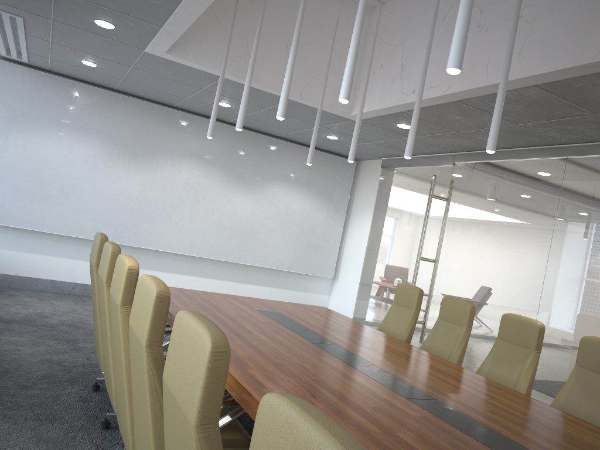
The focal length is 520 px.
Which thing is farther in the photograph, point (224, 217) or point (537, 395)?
point (224, 217)

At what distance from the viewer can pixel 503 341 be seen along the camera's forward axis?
4.77 m

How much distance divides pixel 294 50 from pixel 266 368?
2.54m

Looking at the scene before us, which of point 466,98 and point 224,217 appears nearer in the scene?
point 466,98

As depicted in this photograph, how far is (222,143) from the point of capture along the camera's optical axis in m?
9.49

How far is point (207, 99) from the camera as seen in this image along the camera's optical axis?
8061 mm

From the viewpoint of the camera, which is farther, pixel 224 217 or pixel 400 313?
pixel 224 217

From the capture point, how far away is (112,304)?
10.4ft

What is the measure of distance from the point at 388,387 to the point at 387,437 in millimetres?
910

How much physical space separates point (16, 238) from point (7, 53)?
2839 millimetres

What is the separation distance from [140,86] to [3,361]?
4.65m

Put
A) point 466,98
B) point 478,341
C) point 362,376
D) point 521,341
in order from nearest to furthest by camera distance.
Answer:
point 362,376 < point 521,341 < point 466,98 < point 478,341

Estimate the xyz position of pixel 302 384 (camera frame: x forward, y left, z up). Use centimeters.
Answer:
(298, -2, -91)

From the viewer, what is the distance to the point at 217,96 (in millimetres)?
6011

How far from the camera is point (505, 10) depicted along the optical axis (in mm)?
4956

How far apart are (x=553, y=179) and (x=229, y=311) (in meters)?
4.52

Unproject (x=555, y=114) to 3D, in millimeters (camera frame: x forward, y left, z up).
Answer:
(5484, -2700, 1166)

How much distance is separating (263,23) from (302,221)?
4562 millimetres

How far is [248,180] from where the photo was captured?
32.0 feet

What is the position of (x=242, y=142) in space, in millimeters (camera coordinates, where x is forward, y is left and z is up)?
(9665, 1073, 1531)

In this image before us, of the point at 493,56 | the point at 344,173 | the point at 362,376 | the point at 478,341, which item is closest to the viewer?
the point at 362,376

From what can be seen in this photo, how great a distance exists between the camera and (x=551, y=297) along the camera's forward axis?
6400 mm

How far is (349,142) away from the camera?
922cm
